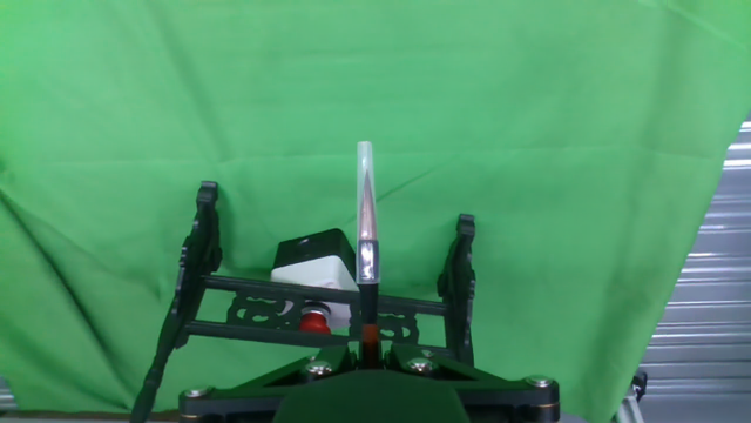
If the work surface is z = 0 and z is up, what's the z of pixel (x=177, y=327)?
5.0 inches
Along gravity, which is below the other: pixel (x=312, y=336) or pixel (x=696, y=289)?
pixel (x=696, y=289)
